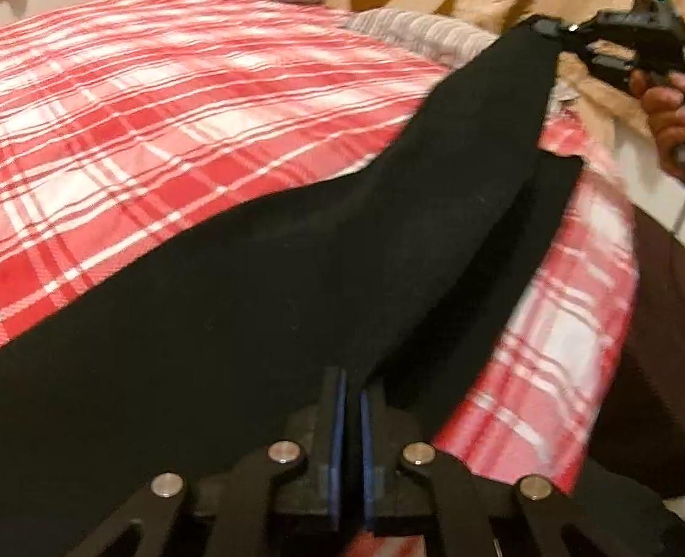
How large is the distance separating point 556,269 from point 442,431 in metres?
0.166

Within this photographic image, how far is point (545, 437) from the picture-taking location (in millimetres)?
172

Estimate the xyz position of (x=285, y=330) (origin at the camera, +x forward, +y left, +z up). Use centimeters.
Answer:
(15.5, 2.4, -2.2)

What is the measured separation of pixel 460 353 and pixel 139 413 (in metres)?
0.153

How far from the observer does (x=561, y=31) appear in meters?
0.255

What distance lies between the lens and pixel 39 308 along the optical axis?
14.6cm

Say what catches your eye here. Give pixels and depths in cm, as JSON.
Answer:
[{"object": "black pants", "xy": [216, 307], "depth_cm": 16.0}]

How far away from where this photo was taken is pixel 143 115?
0.296 m

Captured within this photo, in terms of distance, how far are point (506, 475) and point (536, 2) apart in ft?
3.931

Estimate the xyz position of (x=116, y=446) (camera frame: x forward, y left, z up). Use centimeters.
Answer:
(11.1, 8.3, -6.1)

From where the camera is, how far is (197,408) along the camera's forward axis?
0.421 ft

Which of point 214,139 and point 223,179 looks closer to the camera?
point 223,179

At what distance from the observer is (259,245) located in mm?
189

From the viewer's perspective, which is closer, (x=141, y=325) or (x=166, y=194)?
(x=141, y=325)

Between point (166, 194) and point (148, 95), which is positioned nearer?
point (166, 194)

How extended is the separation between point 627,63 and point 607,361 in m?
0.292

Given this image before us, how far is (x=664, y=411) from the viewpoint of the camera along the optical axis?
202mm

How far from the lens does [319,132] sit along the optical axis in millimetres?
330
